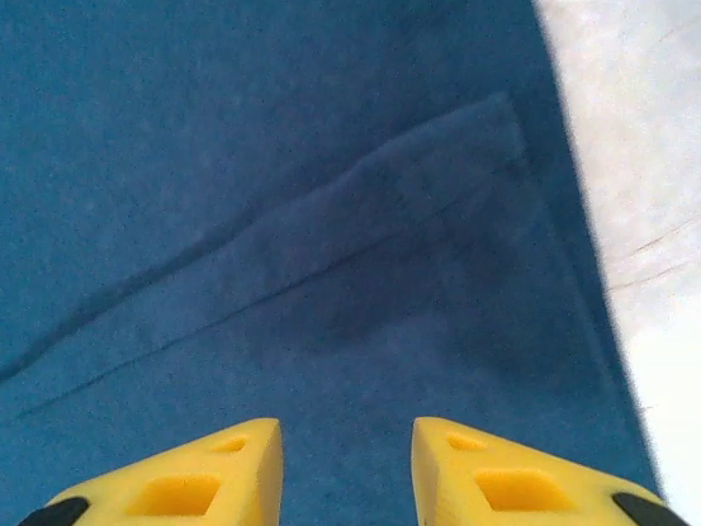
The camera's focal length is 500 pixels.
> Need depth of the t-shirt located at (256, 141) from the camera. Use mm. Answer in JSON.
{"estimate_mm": 118}
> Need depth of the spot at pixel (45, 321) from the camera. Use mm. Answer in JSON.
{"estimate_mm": 138}
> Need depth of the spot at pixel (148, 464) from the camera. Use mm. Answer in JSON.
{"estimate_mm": 72}
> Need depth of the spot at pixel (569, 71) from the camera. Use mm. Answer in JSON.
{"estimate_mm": 102}
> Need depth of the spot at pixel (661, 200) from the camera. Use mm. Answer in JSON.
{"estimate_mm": 102}
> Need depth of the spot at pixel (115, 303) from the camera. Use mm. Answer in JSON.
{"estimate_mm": 133}
